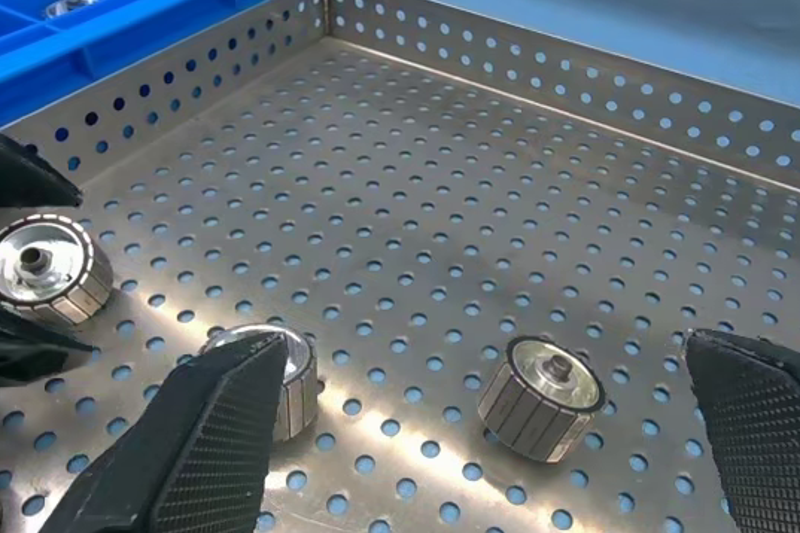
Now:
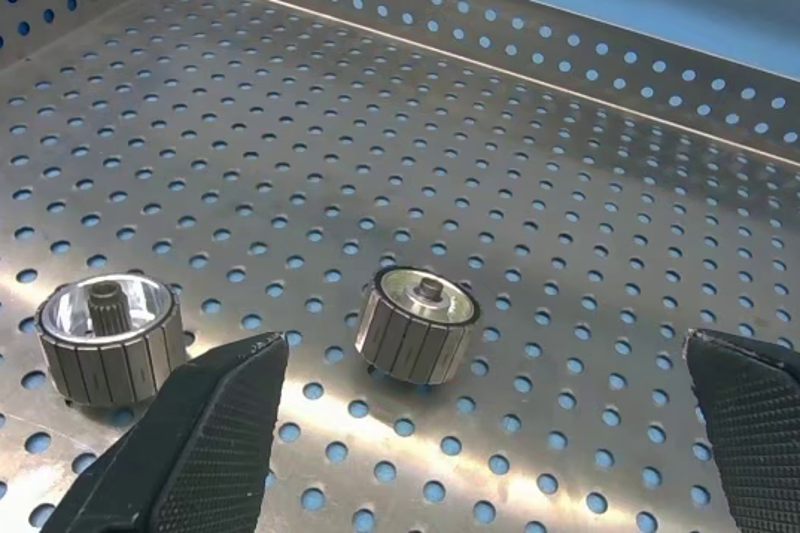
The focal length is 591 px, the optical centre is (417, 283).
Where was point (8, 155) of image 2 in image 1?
[176, 204]
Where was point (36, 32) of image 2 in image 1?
[206, 94]
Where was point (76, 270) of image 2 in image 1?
[226, 313]
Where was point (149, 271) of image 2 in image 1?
[288, 319]
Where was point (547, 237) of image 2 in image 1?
[669, 309]
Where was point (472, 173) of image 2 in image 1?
[594, 239]
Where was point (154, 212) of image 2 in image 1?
[294, 263]
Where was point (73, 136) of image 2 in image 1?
[229, 188]
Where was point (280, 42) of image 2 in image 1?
[413, 103]
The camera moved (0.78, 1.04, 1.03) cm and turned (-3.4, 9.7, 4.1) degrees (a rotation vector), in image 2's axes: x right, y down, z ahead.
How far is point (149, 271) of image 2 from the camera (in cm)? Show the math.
Match in image 1: (288, 319)
Lens distortion: small
With the camera's turn undone = (288, 319) rotated by (3.4, -9.7, -4.1) degrees = (180, 298)
Shift in x = 180 − 149 = 31 px
Pixels from centre = 180 − 417 = -237 px
Depth = (focal length × move right − pixels from centre × move ahead) ÷ shift = (591 × 0.78 − (-237) × 1.03) ÷ 31 = (460.98 − (-244.11)) ÷ 31 = 705.09 ÷ 31 = 22.7 cm
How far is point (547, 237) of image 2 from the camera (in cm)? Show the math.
Match in image 1: (669, 309)
Lens distortion: small
With the camera's turn undone = (669, 309) rotated by (3.4, -9.7, -4.1) degrees = (558, 260)
Shift in y = 260 − 237 = 23 px
Pixels from centre = 260 − 283 = -23 px
Depth = (focal length × move down − pixels from centre × move ahead) ÷ shift = (591 × 1.04 − (-23) × 1.03) ÷ 23 = (614.64 − (-23.69)) ÷ 23 = 638.33 ÷ 23 = 27.8 cm
